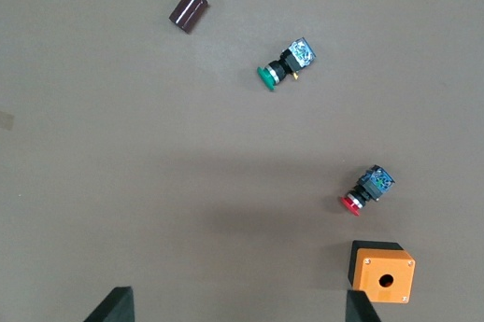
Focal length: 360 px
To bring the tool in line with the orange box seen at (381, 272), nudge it right.
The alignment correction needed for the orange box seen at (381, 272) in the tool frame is 18.1 cm to the right and 13.7 cm down.
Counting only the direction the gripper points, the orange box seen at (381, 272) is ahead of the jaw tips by 34.6 cm.
